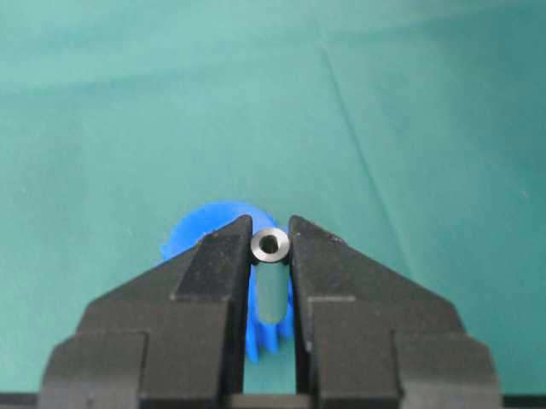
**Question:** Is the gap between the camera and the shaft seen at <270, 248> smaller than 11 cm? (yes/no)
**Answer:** No.

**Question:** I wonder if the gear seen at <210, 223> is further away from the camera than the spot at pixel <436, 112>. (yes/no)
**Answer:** No.

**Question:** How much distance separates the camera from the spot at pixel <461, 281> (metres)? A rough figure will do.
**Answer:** Approximately 0.27 m.

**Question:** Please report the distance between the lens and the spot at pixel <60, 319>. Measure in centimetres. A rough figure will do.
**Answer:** Approximately 26 cm.

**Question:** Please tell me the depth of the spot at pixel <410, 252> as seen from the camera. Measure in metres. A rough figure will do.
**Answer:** Approximately 0.28 m.

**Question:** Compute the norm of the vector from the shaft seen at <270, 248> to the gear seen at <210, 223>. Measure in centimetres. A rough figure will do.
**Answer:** Approximately 10 cm.

